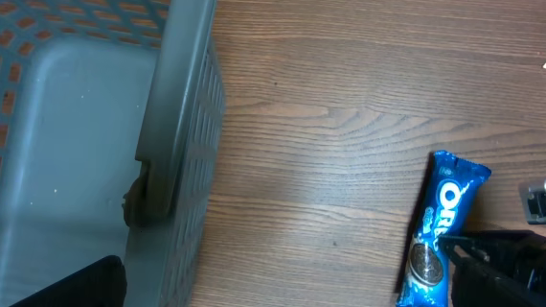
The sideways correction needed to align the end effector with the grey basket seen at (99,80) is 0.235m left.
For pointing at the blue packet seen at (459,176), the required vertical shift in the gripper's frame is down.
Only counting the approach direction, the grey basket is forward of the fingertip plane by 0.323m.
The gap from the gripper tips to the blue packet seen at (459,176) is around 0.337m.
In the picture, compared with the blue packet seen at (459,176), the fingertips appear lower.
